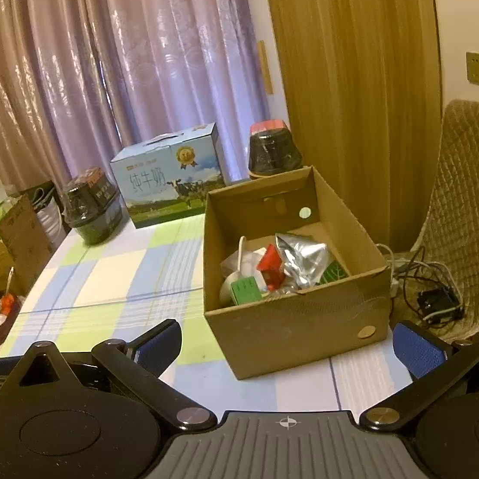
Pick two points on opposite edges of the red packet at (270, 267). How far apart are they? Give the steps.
Real size: about 6.1 cm
Edge pixels: (264, 253), (279, 288)
Apparent size = sqrt((279 - 264)^2 + (288 - 253)^2) = 38 px
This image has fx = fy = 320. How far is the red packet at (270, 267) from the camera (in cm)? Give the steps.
Distance from the camera = focal length * real size / apparent size = 320 * 6.1 / 38 = 51.4 cm
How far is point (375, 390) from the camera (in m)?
0.36
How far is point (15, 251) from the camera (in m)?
1.09
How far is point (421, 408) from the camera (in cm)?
5.8
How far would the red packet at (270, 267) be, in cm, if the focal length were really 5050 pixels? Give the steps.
Distance from the camera = focal length * real size / apparent size = 5050 * 6.1 / 38 = 810.7 cm
